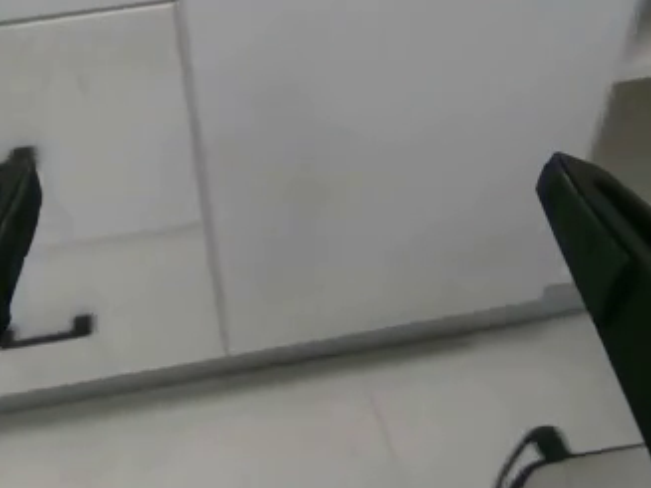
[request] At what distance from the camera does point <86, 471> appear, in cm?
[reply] 75.7cm.
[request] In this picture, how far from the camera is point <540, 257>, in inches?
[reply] 30.6in.
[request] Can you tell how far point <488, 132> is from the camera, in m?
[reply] 0.633m.
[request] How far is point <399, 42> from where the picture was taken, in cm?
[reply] 54.4cm.
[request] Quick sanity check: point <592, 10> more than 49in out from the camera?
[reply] No.
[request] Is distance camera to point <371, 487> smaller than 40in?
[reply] Yes.
